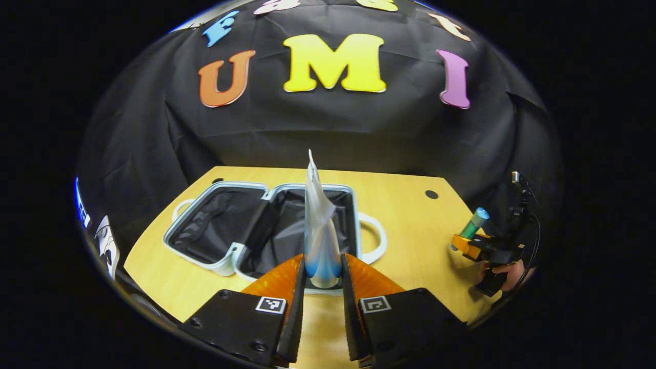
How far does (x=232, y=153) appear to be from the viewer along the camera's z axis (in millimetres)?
620

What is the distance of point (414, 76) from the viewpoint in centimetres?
37.3

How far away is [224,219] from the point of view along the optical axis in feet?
1.077

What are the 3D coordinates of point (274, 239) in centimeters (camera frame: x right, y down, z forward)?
(-11.6, 13.2, 32.5)

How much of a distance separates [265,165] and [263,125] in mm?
194

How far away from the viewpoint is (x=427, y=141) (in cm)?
51.1

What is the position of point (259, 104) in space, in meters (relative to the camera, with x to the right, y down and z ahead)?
(-0.250, -0.344, 0.492)

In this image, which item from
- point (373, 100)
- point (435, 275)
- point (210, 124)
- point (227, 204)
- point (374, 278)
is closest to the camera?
point (374, 278)

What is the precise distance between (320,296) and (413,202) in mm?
412

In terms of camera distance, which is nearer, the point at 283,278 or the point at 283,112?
the point at 283,278

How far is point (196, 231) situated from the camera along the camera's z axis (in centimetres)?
27.9

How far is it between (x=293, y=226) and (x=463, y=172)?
29.39 inches

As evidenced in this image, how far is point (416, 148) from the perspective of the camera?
1.758 feet

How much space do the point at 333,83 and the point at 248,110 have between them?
0.336 meters

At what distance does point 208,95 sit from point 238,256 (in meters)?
0.727

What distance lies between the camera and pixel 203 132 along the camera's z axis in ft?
1.823

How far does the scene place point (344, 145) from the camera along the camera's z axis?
1.853ft

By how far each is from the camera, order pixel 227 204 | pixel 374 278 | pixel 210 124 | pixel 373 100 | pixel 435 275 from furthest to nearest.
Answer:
pixel 210 124 > pixel 373 100 > pixel 227 204 > pixel 435 275 > pixel 374 278

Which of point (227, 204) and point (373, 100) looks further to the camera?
point (373, 100)

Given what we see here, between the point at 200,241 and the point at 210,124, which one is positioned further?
the point at 210,124

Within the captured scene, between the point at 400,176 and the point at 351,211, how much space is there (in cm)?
36.4

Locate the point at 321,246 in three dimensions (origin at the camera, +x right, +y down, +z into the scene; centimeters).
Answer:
(-0.4, 4.8, 10.6)

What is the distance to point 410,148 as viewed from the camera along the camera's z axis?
0.540m
